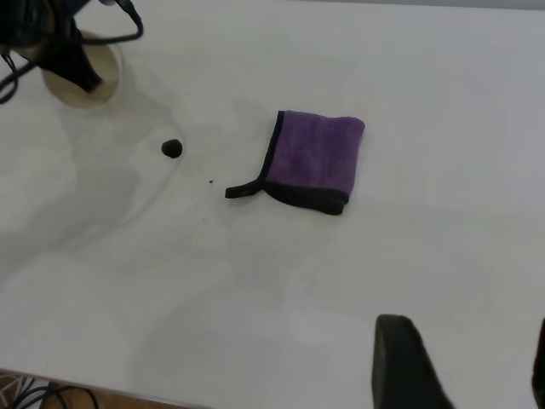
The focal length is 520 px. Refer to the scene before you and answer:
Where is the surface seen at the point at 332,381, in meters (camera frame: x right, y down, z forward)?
(0.058, 0.155, 0.467)

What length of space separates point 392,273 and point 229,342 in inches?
6.86

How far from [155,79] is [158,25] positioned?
0.115 m

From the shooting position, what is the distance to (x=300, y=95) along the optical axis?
0.664m

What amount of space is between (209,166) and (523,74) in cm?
40.3

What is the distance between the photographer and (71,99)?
0.572 m

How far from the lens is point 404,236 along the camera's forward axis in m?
0.539

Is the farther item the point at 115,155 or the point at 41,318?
the point at 115,155

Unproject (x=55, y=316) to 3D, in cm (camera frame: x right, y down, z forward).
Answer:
(-21.5, 10.9, 52.9)

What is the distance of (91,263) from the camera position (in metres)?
0.559

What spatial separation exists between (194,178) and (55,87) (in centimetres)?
17.6

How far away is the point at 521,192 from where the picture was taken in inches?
21.82

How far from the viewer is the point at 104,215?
0.592 m

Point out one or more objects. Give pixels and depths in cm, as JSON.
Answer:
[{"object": "rag", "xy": [310, 163], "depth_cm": 58.8}]

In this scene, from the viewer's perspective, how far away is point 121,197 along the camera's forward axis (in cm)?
60.4

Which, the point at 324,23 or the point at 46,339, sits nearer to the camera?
the point at 46,339

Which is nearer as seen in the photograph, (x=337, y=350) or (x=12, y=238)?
(x=337, y=350)

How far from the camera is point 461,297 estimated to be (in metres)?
0.498
